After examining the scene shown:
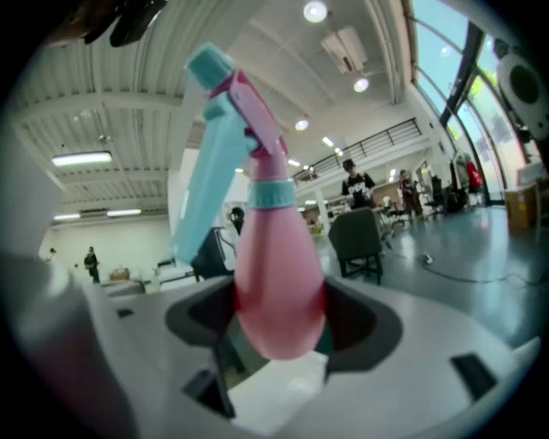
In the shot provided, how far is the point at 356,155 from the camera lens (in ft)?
15.850

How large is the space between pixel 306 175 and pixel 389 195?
4353mm

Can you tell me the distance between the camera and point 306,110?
16.543ft

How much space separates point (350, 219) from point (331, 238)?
0.229 meters

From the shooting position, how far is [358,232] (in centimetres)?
92.0

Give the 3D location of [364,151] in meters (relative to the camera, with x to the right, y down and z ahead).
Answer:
(3.697, -2.689, 4.551)

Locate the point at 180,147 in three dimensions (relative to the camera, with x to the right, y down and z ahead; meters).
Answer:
(-1.572, -1.078, 1.622)

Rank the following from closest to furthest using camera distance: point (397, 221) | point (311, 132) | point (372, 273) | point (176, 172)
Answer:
point (372, 273)
point (176, 172)
point (397, 221)
point (311, 132)

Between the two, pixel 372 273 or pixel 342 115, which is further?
pixel 342 115

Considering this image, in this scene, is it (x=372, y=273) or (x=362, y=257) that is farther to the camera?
(x=372, y=273)

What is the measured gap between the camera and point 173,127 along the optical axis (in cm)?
130.5

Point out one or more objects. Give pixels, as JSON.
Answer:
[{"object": "teal trigger", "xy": [206, 171]}]

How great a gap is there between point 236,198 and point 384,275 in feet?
12.899

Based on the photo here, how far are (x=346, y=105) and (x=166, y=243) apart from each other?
9.566 m

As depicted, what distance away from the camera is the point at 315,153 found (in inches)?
243.59

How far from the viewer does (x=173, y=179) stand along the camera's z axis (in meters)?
2.129

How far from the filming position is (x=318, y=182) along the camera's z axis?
239.71 inches

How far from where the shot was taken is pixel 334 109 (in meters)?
4.691
